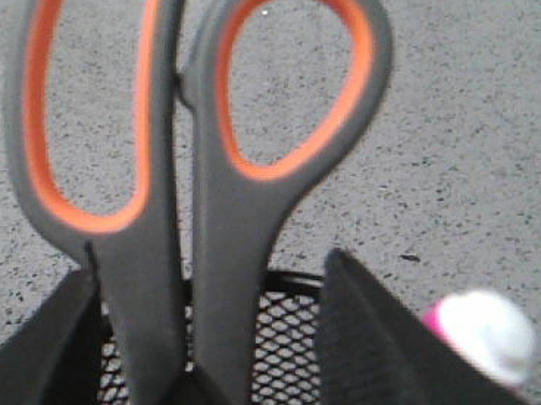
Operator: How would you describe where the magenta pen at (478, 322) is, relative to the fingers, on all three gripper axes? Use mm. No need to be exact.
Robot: The three-part move needed to put the fingertips on the magenta pen at (478, 322) is 51 millimeters to the right, 16 millimeters down and 19 millimeters forward.
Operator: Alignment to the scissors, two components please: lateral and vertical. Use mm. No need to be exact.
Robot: To face the scissors head-on, the hand should translate 4 millimeters to the right and 23 millimeters up.
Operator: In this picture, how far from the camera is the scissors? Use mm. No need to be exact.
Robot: The camera's distance to the scissors comes out to 105 millimeters.
